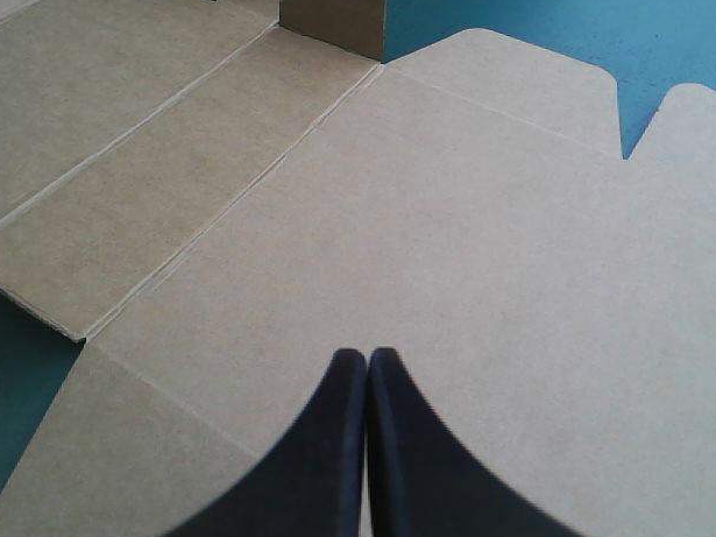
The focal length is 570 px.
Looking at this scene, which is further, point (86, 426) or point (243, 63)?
point (243, 63)

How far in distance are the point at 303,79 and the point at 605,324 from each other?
260 mm

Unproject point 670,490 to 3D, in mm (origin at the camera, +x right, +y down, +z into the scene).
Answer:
(137, 97, 260)

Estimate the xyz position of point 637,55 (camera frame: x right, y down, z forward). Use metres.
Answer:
(0.220, -0.168, 0.450)

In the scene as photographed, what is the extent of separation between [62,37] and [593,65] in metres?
0.40

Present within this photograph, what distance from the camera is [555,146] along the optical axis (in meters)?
0.39

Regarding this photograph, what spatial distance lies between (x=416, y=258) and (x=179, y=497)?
0.17m

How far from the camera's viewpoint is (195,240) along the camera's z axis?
0.32m

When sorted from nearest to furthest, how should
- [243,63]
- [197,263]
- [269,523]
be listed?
[269,523] → [197,263] → [243,63]

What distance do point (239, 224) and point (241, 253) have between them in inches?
0.84

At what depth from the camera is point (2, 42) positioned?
0.41 m

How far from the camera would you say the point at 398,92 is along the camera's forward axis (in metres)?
0.41

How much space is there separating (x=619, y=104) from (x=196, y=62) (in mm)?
309

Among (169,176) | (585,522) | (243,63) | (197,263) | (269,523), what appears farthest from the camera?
(243,63)

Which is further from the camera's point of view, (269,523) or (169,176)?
(169,176)

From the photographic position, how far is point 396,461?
0.259ft

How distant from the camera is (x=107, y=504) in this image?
0.796 feet

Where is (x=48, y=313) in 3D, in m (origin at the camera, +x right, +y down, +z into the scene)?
(-0.154, 0.022, 0.290)

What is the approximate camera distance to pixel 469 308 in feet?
1.01

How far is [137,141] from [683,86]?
1.294 feet

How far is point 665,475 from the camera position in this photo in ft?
0.86

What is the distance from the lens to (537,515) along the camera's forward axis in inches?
2.64

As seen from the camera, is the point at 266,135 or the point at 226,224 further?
the point at 266,135
